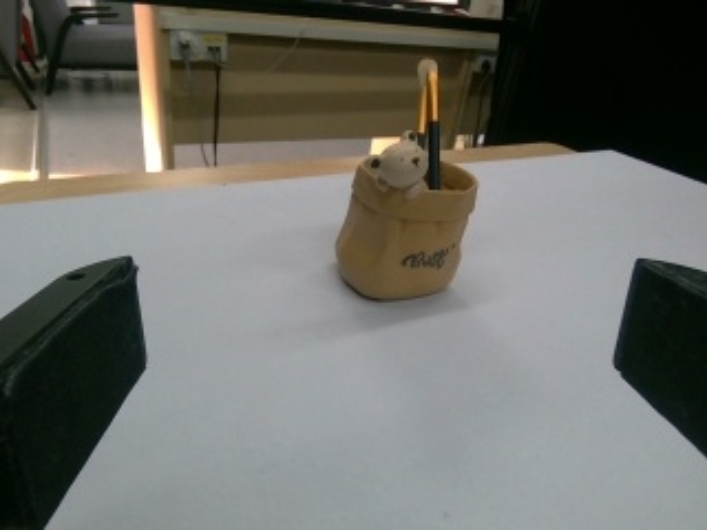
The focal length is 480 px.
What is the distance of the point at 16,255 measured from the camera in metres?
0.304

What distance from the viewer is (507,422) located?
9.41 inches

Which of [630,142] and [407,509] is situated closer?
[407,509]

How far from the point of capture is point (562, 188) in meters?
0.559

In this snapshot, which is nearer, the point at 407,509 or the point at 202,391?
the point at 407,509

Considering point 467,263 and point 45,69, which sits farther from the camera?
point 45,69

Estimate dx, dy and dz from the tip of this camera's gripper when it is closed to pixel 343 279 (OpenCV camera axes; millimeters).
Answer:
(-11, 8, 219)

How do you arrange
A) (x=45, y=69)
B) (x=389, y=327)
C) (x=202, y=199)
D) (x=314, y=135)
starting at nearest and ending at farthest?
(x=389, y=327) < (x=202, y=199) < (x=314, y=135) < (x=45, y=69)

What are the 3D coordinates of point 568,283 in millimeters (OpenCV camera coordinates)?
(162, 14, 369)

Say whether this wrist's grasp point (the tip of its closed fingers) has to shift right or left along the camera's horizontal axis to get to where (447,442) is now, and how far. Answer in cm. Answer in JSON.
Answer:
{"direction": "right", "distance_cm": 3.9}

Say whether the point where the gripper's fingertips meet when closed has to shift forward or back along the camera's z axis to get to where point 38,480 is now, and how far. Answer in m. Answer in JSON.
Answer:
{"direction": "back", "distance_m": 0.053}

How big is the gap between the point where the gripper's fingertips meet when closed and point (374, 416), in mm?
138

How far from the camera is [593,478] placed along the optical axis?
0.714 ft

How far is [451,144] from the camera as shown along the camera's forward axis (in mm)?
2074

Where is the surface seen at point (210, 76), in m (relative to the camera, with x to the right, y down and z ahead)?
(-0.449, -0.595, 1.486)

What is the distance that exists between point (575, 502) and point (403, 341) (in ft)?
0.376

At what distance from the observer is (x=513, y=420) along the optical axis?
24.1 centimetres

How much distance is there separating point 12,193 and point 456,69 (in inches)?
70.25

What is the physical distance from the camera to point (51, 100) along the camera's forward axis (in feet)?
9.802

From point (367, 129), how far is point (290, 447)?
1.781 meters

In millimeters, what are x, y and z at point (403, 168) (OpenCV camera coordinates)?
(27, -53, 265)

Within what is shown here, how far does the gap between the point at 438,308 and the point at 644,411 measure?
0.124 m

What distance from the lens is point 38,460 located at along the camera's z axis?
5.9 cm

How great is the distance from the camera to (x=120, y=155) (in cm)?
231.6

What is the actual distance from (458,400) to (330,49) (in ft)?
5.286

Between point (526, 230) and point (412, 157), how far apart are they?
22.2 cm

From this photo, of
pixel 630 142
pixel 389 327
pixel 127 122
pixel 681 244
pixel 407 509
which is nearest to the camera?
pixel 407 509
